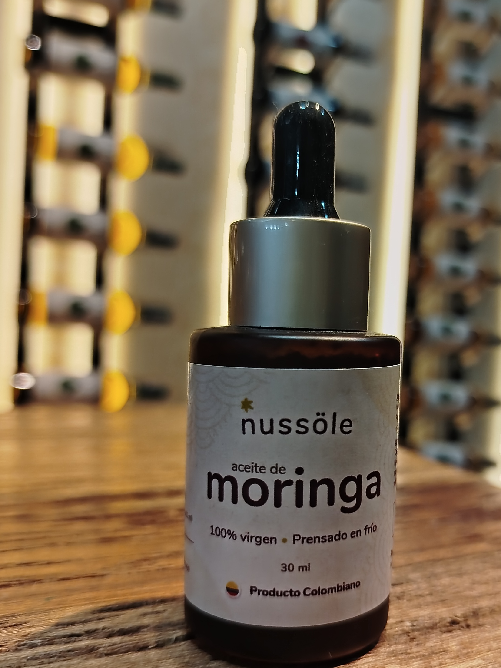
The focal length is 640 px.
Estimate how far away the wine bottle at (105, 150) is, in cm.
132.0
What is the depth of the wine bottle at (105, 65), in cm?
130.9
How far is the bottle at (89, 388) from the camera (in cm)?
133.5
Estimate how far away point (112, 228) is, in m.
1.287
